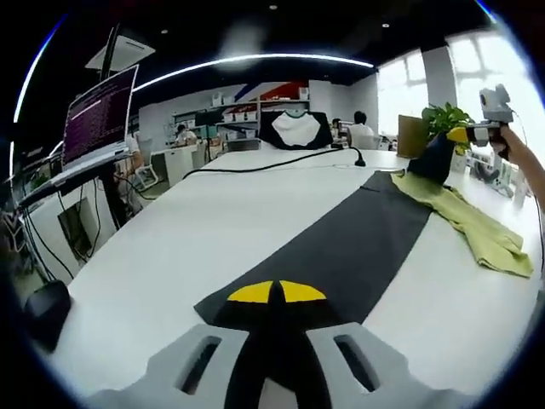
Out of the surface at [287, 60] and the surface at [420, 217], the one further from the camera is the surface at [287, 60].
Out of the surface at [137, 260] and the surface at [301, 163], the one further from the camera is the surface at [301, 163].
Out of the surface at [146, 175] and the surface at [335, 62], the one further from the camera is the surface at [335, 62].
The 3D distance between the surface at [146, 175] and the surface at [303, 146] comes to 1765 mm.
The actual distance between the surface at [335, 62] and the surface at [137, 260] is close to 5060 mm.
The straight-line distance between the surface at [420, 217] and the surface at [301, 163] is 426 mm.
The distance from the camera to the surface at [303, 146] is 1002 mm.
